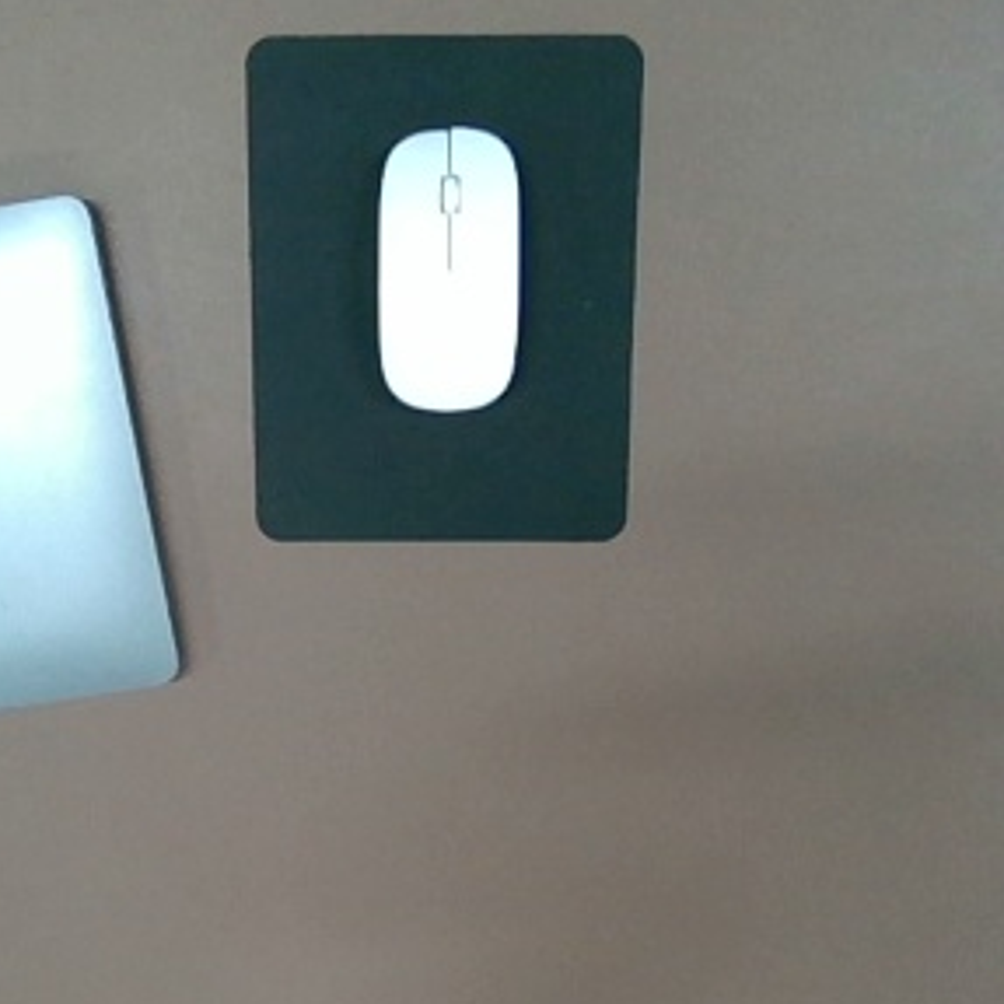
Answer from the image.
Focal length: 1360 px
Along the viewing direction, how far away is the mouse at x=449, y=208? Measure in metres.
0.56 m
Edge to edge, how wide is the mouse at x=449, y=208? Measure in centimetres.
6 cm
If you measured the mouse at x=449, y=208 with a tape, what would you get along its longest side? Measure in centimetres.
11 cm
